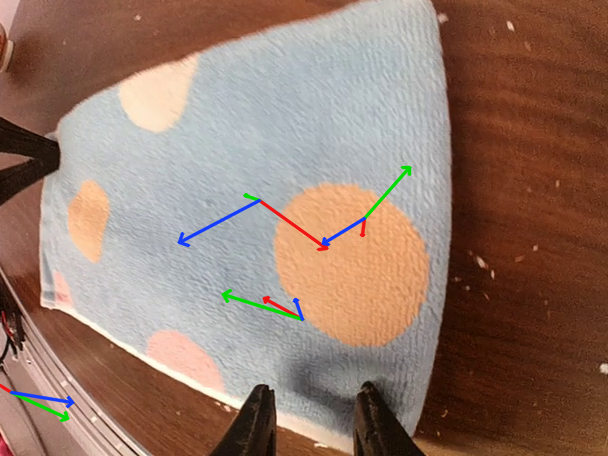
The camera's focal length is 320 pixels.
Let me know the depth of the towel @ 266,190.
106 mm
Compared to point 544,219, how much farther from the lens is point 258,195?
34 mm
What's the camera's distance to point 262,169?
106 mm
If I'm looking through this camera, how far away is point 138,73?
137 mm
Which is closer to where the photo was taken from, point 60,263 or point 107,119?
Point 107,119
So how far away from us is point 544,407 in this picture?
74 mm
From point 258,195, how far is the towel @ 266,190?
3 mm
